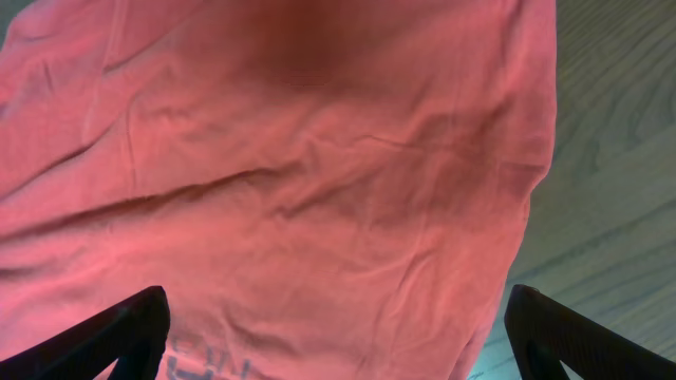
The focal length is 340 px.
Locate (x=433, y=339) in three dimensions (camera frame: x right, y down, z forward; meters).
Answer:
(0.074, 0.113, 0.256)

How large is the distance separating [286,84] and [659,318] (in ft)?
1.059

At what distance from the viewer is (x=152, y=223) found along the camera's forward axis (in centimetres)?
26.3

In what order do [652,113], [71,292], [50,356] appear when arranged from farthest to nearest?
[71,292] > [652,113] > [50,356]

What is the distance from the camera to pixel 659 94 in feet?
0.803

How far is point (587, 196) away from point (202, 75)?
301 millimetres

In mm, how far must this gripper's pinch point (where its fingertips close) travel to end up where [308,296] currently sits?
172

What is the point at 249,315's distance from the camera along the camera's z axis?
26.1cm

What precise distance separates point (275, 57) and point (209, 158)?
9.1cm

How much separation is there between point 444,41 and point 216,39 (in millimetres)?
171

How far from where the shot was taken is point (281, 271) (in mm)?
260

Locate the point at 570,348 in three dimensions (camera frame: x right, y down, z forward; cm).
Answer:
(4.9, 3.3, 7.0)

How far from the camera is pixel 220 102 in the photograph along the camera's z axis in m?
0.259

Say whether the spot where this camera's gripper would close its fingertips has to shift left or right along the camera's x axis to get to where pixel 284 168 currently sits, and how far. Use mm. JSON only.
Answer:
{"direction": "left", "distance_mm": 38}

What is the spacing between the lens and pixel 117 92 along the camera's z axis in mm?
263

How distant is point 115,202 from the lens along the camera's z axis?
26.4 cm

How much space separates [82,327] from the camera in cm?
7.1

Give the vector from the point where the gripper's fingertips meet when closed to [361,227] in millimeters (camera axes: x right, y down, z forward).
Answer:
(20, -6, 162)

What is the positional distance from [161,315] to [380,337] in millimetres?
199

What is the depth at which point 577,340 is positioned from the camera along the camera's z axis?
0.224 feet

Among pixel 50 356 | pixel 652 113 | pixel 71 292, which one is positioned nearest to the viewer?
pixel 50 356

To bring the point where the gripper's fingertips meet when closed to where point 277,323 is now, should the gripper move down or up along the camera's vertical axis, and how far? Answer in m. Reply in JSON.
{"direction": "down", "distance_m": 0.068}

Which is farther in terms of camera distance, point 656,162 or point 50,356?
point 656,162

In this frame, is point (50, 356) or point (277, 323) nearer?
point (50, 356)

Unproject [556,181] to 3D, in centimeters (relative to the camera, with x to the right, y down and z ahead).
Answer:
(16.2, -0.6, 24.9)

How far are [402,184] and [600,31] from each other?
0.592 feet
